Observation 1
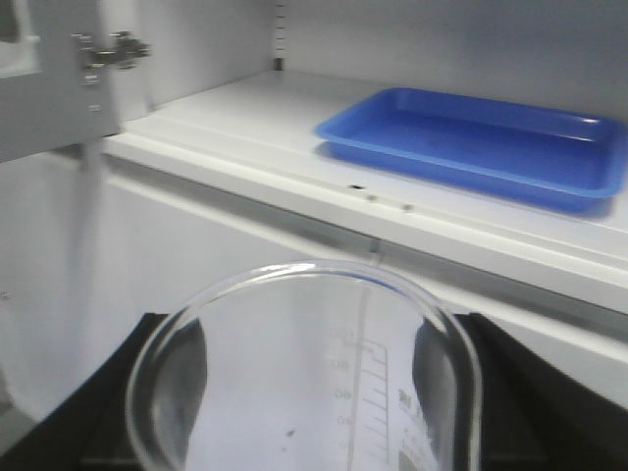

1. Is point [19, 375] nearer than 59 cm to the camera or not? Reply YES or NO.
NO
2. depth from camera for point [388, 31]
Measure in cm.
84.8
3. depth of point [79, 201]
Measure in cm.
72.6
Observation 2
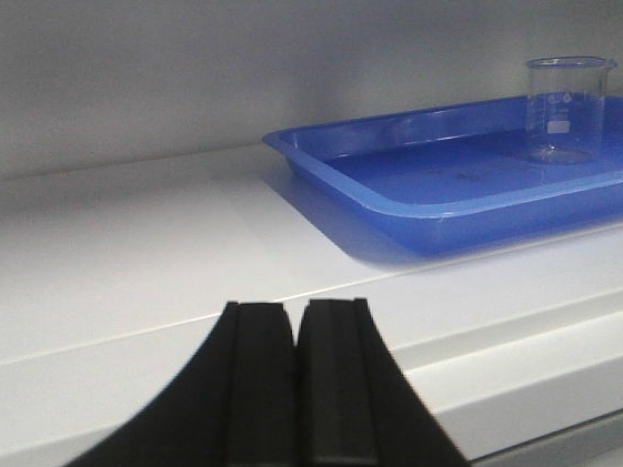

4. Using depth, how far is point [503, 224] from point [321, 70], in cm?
37.1
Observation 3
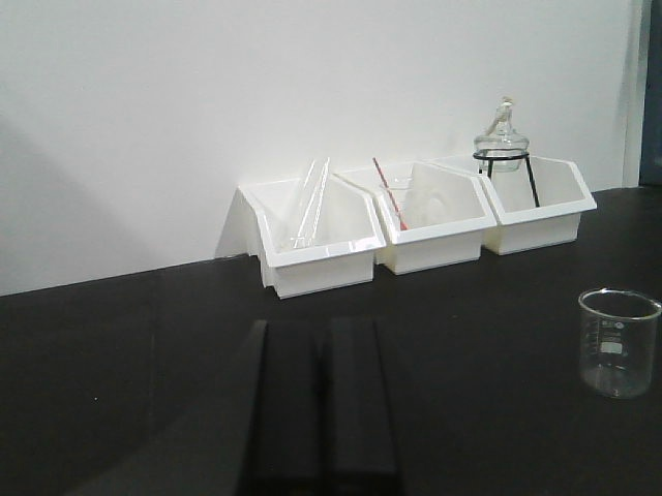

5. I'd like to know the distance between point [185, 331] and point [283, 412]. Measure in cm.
52.9
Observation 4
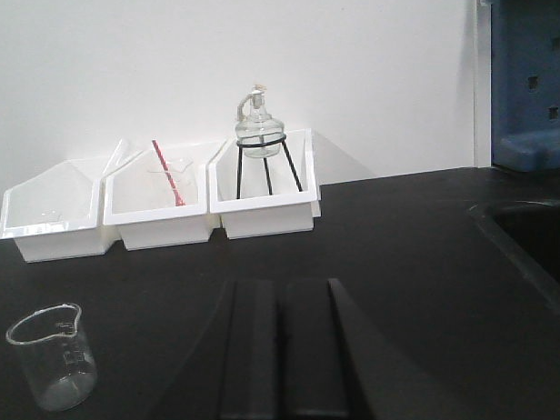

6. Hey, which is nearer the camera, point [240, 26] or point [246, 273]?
point [246, 273]
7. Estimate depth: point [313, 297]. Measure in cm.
10.6
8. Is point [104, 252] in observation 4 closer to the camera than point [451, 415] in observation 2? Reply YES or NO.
NO
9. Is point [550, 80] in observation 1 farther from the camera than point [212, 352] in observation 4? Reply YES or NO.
YES
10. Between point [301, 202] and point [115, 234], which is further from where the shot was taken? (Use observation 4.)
point [115, 234]
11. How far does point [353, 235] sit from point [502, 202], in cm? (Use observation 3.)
31.4
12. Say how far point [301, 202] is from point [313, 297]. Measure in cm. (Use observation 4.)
50.9
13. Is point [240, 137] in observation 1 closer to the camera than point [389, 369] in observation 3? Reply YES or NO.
NO
